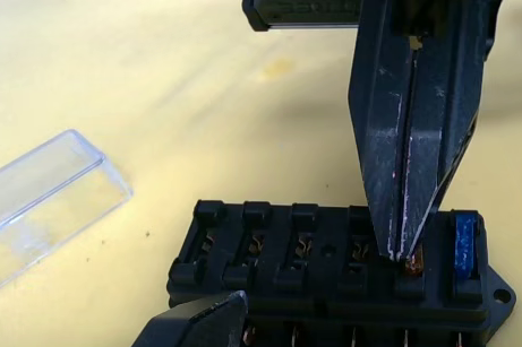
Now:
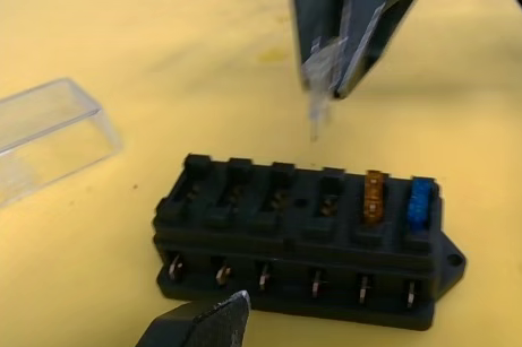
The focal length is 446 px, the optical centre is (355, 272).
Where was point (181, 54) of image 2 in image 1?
[185, 81]
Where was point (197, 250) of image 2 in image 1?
hidden
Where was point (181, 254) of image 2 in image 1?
hidden
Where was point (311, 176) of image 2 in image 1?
[338, 217]
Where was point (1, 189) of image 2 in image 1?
[19, 253]
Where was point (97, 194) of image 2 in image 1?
[113, 250]
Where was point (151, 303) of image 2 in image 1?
out of view
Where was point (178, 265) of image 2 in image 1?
hidden
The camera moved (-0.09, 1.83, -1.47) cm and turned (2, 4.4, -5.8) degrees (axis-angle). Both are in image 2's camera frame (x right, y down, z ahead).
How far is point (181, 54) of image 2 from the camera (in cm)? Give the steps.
In image 1: (185, 81)
Lens distortion: small
Without the rotation = (185, 81) rotated by (-2, -4.4, 5.8) degrees = (168, 75)
Shift in y = 75 - 54 = 21 px
Pixels from centre = 75 - 272 = -197 px
Depth = (focal length * move down - pixels from centre * move ahead) / shift = (446 * 1.83 - (-197) * (-1.47)) / 21 = (816.18 - 289.59) / 21 = 526.59 / 21 = 25.1 cm
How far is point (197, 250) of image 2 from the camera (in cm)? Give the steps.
In image 1: hidden, so can't triangulate
Depth by eye: about 13.7 cm
